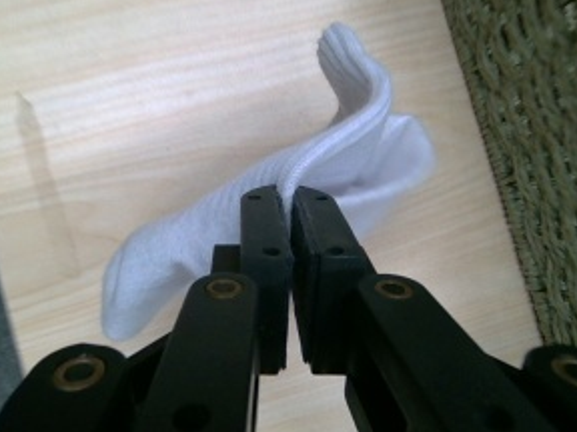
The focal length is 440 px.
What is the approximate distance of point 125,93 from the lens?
202 mm

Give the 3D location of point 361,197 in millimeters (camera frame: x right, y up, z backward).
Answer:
(28, 7, -170)

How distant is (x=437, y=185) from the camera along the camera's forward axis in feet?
0.713

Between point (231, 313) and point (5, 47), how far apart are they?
202 mm

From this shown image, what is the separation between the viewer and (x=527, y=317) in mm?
218

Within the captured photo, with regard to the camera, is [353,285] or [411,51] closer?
[353,285]

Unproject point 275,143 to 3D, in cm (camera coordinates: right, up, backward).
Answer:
(-0.7, 3.5, -20.9)

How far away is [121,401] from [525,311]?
212 millimetres

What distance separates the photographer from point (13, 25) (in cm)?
19.7

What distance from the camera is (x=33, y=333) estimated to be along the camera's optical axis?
0.188m

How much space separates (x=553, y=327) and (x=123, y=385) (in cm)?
20.7

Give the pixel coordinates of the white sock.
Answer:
(351, 159)

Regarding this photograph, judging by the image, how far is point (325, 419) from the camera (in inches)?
7.99

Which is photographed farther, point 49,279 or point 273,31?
point 273,31

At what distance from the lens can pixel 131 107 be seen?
7.93 inches

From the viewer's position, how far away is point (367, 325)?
0.073 meters
